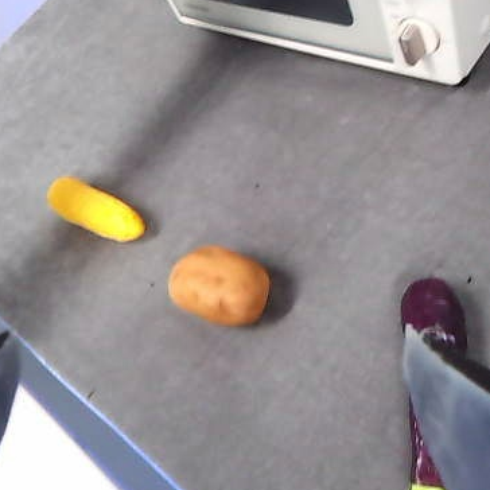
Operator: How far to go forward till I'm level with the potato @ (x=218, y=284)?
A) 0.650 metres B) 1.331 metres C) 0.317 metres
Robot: C)
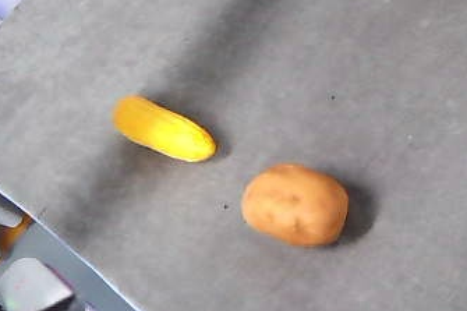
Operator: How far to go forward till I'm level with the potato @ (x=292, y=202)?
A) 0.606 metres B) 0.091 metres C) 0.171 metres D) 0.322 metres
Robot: D)
